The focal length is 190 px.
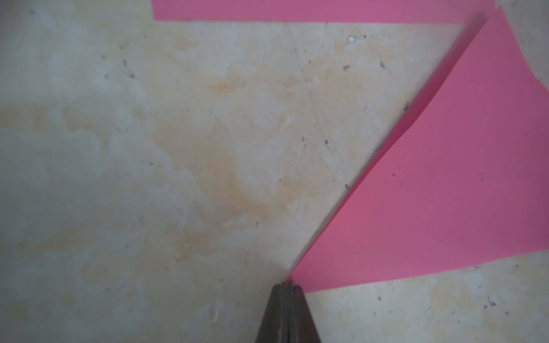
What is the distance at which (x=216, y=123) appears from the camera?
9.0 cm

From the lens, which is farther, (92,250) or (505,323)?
(505,323)

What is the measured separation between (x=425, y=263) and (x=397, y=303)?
0.026 meters

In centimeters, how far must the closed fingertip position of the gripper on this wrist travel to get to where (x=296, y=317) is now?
2.7

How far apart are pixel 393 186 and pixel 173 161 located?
0.110 meters

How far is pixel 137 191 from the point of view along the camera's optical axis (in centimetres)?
8.5

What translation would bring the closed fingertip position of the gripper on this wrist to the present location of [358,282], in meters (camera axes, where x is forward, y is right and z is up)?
(0.003, 0.041, 0.000)

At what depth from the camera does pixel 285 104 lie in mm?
94

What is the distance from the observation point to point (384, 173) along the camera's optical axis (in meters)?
0.101

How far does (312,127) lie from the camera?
0.096 metres

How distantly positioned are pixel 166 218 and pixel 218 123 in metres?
0.047

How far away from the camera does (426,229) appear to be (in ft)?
0.341

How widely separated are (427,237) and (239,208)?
0.102 m

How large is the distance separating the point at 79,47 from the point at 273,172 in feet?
0.319

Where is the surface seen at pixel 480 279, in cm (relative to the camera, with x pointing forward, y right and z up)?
(11.0, 11.6, -5.4)

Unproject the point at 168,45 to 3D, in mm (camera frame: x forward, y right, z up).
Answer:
(87, -50, 56)

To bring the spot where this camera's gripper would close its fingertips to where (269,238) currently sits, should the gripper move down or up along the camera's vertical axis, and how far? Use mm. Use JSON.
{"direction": "up", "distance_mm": 23}

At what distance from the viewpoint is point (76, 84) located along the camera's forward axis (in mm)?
82

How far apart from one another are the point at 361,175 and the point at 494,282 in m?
0.102

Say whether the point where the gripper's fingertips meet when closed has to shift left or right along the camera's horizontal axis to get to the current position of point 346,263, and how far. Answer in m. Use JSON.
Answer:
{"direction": "right", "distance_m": 0.034}

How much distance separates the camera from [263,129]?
0.304 feet

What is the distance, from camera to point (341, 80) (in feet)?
0.322

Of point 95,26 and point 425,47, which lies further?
point 425,47

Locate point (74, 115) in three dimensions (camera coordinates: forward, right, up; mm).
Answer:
(82, -87, 25)

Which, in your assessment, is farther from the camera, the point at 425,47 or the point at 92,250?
the point at 425,47
